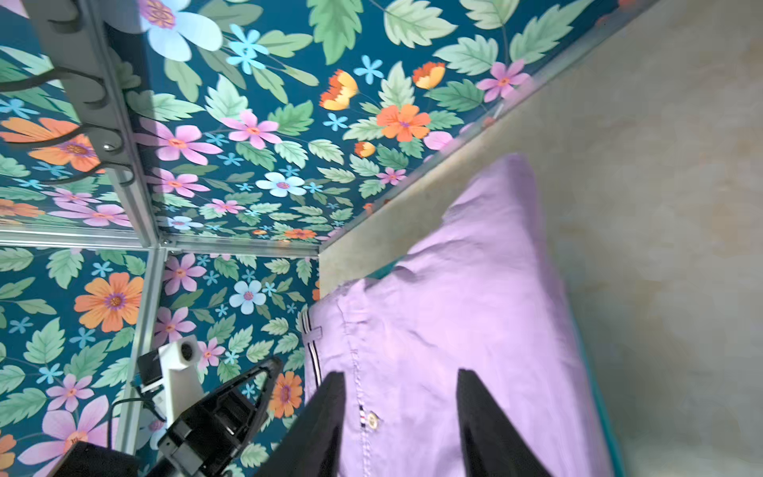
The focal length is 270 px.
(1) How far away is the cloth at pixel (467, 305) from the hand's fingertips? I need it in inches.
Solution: 4
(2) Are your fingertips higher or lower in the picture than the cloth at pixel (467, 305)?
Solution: lower
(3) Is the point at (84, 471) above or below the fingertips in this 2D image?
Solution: below
